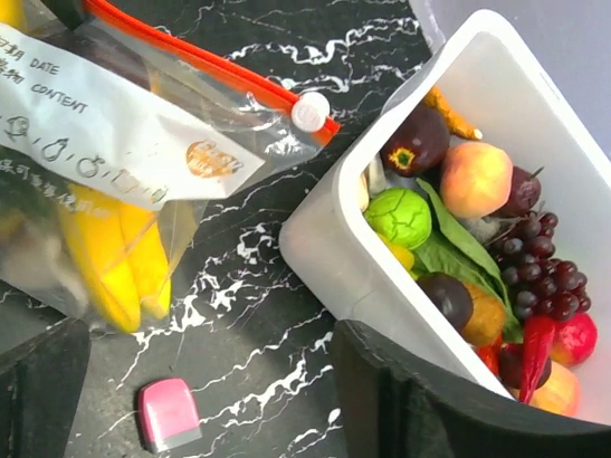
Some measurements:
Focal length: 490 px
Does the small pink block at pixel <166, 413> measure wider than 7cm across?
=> no
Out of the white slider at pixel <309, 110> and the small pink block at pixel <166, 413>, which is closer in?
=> white slider
